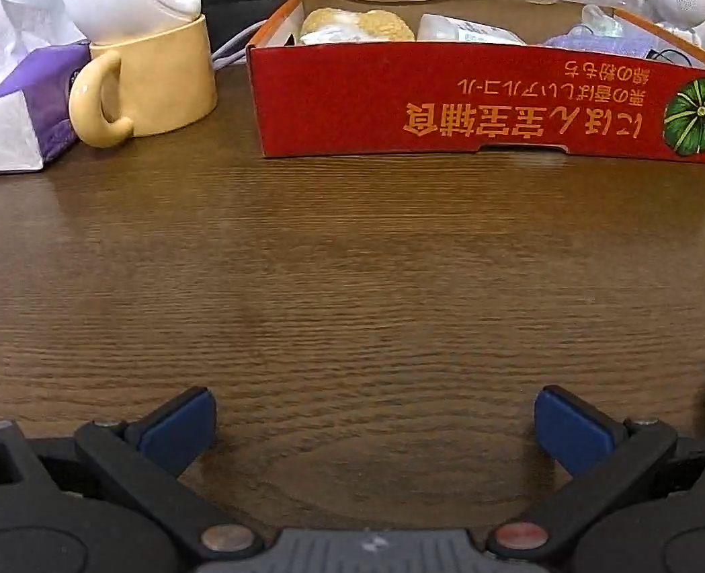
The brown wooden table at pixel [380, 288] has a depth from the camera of 204 mm.
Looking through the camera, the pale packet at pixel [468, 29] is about 352 mm away.
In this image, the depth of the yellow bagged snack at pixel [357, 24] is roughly 379 mm.
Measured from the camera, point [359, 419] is 158 mm away.
